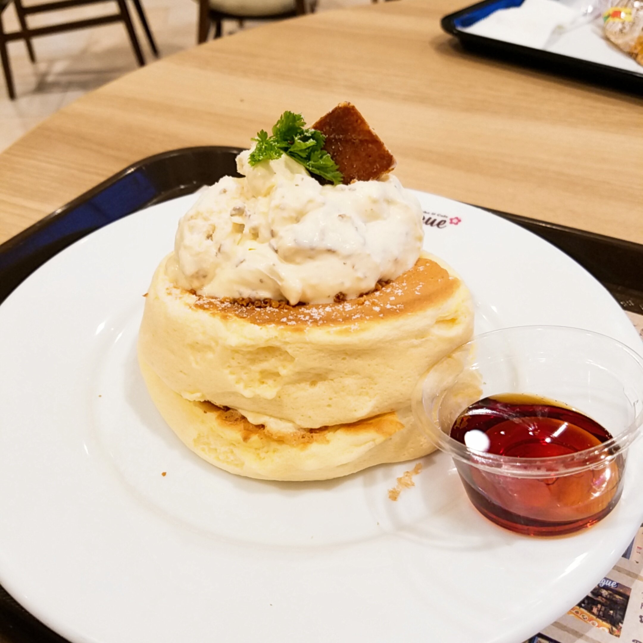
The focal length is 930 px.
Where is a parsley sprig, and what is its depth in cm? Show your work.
Position in the image: (296, 147)
Endpoints: (259, 132), (343, 175)
Size in the image = sqrt((343 - 259)**2 + (175 - 132)**2) = 94 px
True size ~ 3.1 cm
Distance from the camera = focal length * true size / size in the image = 930 * 3.1 / 94 = 30.7 cm
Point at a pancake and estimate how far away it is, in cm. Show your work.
Position in the image: (306, 348)
Endpoints: (144, 358), (468, 338)
Size in the image = sqrt((468 - 144)**2 + (358 - 338)**2) = 325 px
True size ~ 10.4 cm
Distance from the camera = focal length * true size / size in the image = 930 * 10.4 / 325 = 29.8 cm
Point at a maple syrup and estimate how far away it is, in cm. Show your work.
Position in the image: (536, 441)
Endpoints: (459, 415), (609, 510)
Size in the image = sqrt((609 - 459)**2 + (510 - 415)**2) = 178 px
True size ~ 5.3 cm
Distance from the camera = focal length * true size / size in the image = 930 * 5.3 / 178 = 27.7 cm
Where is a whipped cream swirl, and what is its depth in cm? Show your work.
Position in the image: (294, 236)
Endpoints: (175, 242), (422, 228)
Size in the image = sqrt((422 - 175)**2 + (242 - 228)**2) = 247 px
True size ~ 8.1 cm
Distance from the camera = focal length * true size / size in the image = 930 * 8.1 / 247 = 30.5 cm
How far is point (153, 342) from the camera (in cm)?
31.5
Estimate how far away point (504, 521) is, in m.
0.273
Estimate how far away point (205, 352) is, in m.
0.299
